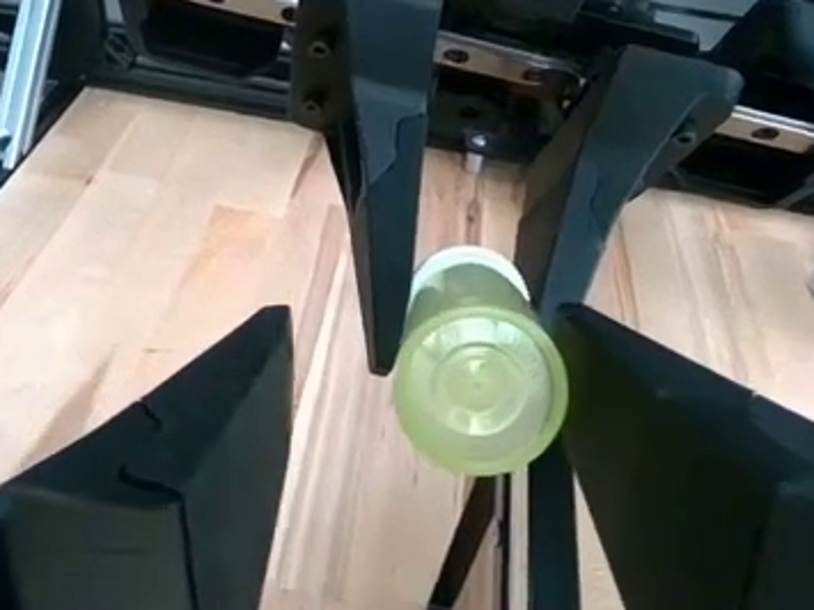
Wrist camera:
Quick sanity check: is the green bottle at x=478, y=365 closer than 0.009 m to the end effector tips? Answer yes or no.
No.
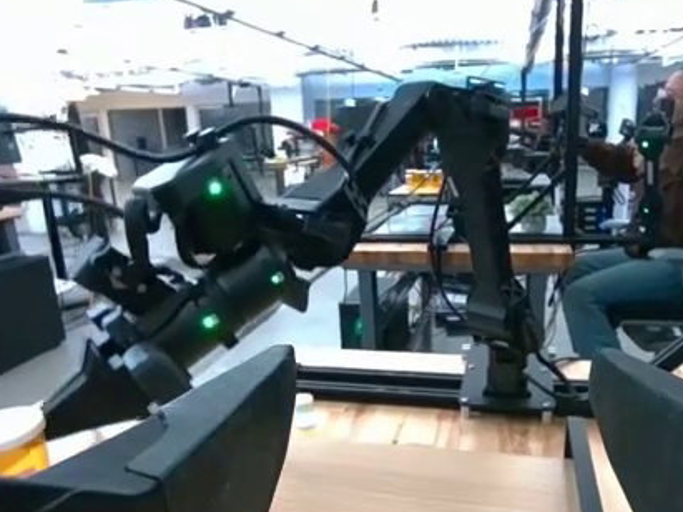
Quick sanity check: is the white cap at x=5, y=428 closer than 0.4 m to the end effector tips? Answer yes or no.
Yes.
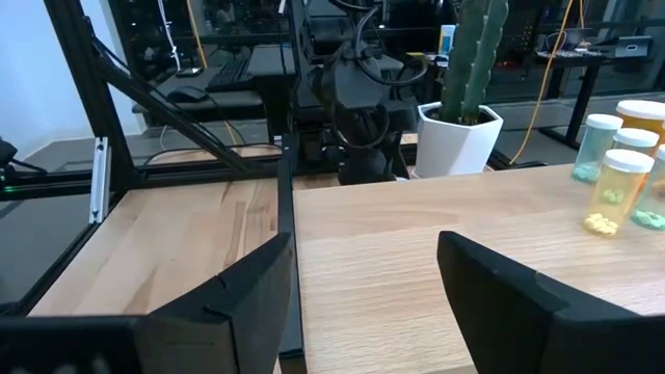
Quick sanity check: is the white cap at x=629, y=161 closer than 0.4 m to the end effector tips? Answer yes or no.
Yes.
